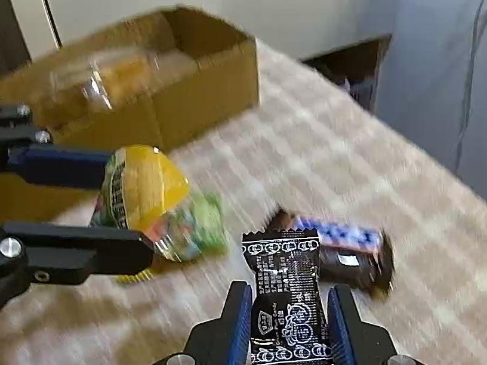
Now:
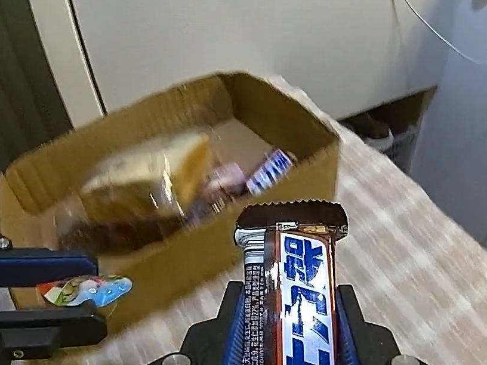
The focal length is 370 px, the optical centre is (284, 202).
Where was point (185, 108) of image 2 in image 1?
[130, 41]
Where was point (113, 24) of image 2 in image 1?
out of view
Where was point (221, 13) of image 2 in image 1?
out of view
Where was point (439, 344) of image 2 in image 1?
[354, 219]
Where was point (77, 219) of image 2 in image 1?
hidden
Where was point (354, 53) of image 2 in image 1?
out of view
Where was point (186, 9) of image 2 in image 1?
out of view
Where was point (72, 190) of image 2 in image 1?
hidden
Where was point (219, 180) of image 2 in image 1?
hidden
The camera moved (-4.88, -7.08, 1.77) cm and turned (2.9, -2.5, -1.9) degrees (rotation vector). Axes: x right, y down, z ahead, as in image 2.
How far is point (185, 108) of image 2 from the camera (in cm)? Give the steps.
Same point in image 1: (130, 41)
Lens distortion: too large to triangulate
Depth ≈ 35.5 cm
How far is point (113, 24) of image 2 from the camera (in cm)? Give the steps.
Same point in image 1: out of view, so can't triangulate
Depth ≈ 33.0 cm
